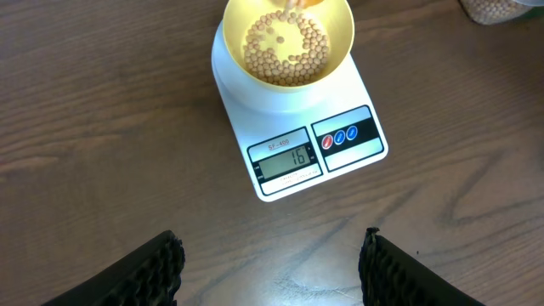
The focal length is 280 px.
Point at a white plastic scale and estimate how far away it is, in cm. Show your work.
Position in the image: (308, 132)
Endpoints: (229, 118), (357, 71)
Span in pixels = √((357 − 229)² + (118 − 71)²) = 136 px
Real span ≈ 15.0 cm
Depth = focal length × real span ÷ span in pixels = 280 × 15.0 ÷ 136 = 30.9 cm
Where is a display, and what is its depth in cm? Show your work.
Position in the image: (291, 158)
Endpoints: (262, 170), (307, 153)
Span in pixels = √((307 − 262)² + (170 − 153)²) = 48 px
Real span ≈ 5.1 cm
Depth = focal length × real span ÷ span in pixels = 280 × 5.1 ÷ 48 = 29.8 cm
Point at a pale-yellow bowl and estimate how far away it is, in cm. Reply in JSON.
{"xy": [338, 28], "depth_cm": 26.8}
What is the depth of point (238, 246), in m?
0.29
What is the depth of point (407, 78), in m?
0.33
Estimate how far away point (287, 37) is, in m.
0.29
